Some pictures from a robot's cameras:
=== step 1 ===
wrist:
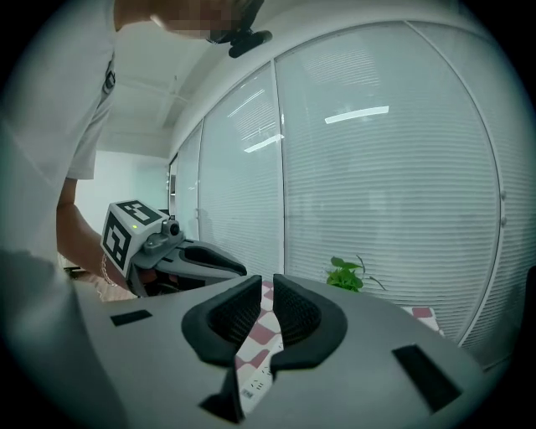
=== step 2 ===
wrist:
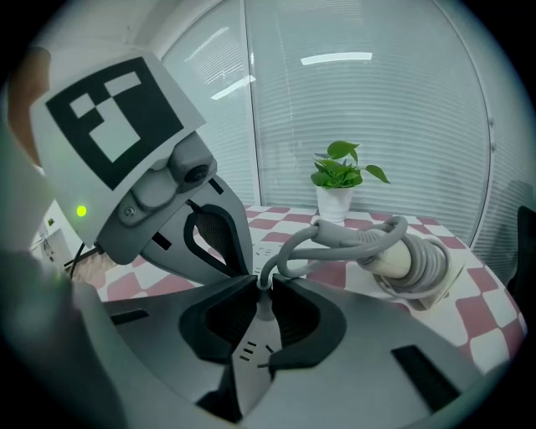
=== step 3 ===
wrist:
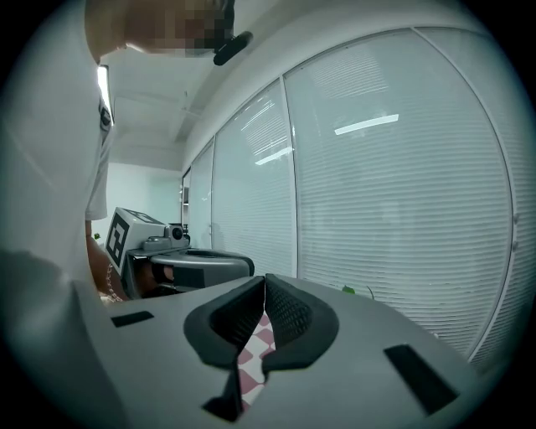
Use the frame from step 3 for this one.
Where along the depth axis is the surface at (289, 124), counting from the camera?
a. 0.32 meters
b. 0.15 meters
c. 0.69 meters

c

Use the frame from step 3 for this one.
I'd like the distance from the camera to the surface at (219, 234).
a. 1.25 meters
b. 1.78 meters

a

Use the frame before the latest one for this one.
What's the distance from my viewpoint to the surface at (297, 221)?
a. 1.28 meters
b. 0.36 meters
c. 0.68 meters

b

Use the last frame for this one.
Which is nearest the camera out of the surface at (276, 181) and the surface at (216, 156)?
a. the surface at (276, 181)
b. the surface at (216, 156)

a

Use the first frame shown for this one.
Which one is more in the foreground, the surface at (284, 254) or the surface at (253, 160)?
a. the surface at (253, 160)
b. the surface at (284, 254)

b

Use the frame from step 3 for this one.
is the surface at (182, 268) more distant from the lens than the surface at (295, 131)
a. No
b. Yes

a

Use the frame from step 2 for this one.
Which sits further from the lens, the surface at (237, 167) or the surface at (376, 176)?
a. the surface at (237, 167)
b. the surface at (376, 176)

a

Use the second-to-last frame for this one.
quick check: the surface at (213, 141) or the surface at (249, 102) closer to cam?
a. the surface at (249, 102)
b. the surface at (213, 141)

a

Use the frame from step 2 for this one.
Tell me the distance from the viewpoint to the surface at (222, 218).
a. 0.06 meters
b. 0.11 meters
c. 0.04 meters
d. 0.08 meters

b

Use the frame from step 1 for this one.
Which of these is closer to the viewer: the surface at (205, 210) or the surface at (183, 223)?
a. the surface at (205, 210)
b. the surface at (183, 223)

a

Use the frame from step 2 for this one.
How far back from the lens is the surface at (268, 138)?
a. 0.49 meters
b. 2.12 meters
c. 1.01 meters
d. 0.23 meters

a

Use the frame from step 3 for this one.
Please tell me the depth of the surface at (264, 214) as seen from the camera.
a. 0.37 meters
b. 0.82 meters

b

